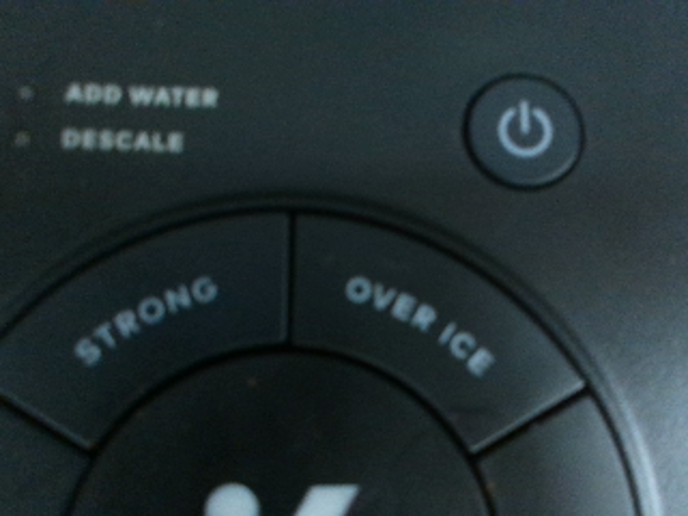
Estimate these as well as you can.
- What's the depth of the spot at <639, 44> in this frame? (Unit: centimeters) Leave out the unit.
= 7.0
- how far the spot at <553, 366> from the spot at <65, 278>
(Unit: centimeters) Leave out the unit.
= 4.7
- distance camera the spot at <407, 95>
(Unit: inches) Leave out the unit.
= 2.7
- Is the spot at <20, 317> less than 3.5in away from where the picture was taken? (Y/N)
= Y.
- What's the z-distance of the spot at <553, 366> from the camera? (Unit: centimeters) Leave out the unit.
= 6.3
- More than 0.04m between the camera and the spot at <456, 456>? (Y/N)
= Y.
